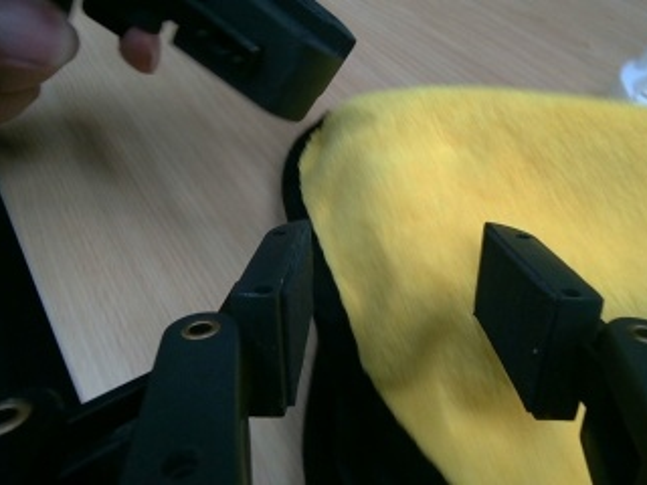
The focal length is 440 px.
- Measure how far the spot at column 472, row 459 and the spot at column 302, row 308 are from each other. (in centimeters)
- 5.5 centimeters.
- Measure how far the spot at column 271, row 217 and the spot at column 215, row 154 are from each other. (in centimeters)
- 4.8 centimeters.
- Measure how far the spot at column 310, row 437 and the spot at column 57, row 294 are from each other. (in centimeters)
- 10.7 centimeters.
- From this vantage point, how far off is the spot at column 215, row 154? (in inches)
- 8.3 inches.
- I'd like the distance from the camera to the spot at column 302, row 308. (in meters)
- 0.088 meters.
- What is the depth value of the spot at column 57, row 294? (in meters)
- 0.166 meters.
